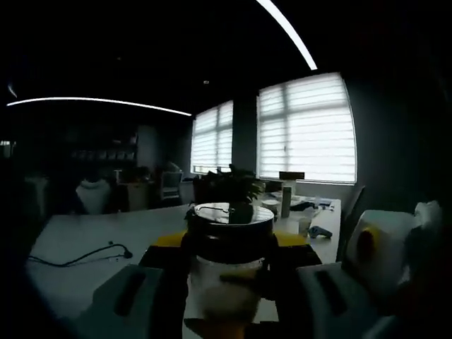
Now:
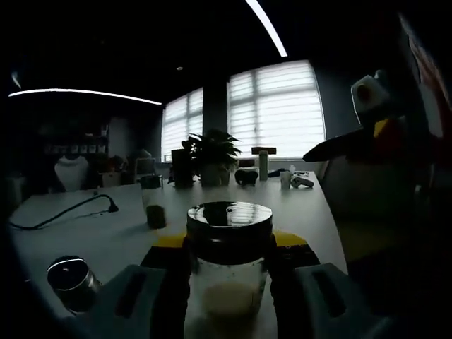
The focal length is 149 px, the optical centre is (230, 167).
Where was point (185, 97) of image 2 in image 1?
[215, 109]
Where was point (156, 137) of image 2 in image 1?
[186, 147]
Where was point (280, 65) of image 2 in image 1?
[310, 78]
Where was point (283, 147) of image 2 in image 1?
[313, 169]
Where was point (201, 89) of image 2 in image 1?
[231, 102]
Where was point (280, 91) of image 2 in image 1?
[310, 107]
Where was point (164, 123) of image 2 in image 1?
[194, 134]
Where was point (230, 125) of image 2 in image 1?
[260, 142]
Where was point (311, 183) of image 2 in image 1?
[330, 234]
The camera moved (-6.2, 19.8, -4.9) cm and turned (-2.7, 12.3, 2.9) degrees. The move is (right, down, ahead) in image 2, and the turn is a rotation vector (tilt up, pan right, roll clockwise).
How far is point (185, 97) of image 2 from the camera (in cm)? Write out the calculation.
Match in image 1: (215, 109)
Lens distortion: too large to triangulate
Depth by eye ≈ 346.7 cm
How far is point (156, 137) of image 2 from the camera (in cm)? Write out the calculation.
Match in image 1: (186, 147)
Lens distortion: too large to triangulate
Depth by eye ≈ 416.1 cm
